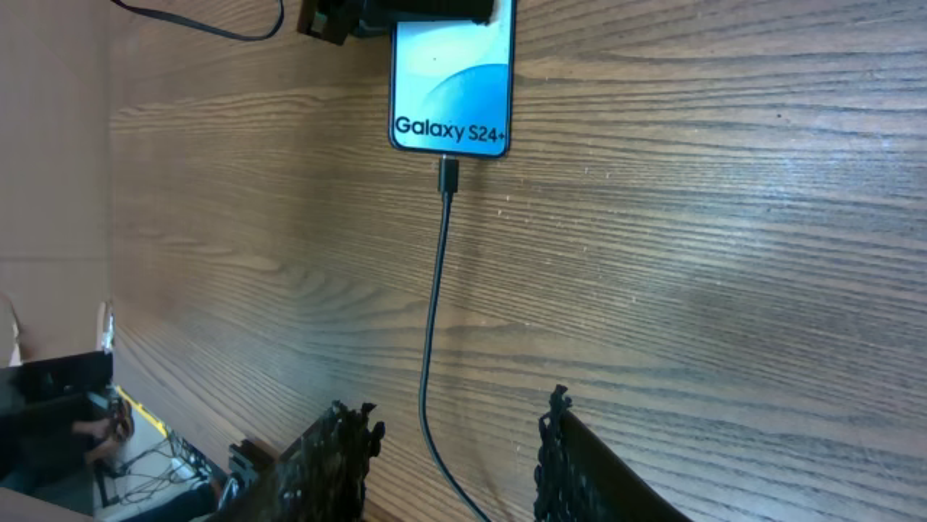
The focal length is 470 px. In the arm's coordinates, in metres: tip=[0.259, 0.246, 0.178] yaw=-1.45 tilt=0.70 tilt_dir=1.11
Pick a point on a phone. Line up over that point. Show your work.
Phone: pixel (452, 55)
Where the gripper would land: (665, 306)
Offset right in the image ≈ -0.124 m
Offset up in the image ≈ 0.147 m
Image right, in the arm's axes = (cos(yaw), sin(yaw)) = (cos(-1.45), sin(-1.45)) = (0.121, -0.993)
Image up, in the arm's axes = (-sin(yaw), cos(yaw)) = (0.993, 0.121)
Move = offset right × image right + offset up × image up = -0.124 × (0.121, -0.993) + 0.147 × (0.993, 0.121) = (0.131, 0.141) m
Target = tip + move = (0.259, 0.246) + (0.131, 0.141) = (0.390, 0.387) m
Length of the move = √(0.131² + 0.141²) = 0.192 m
Already lined up (within 0.02 m)? 0.192 ≥ 0.02, so no
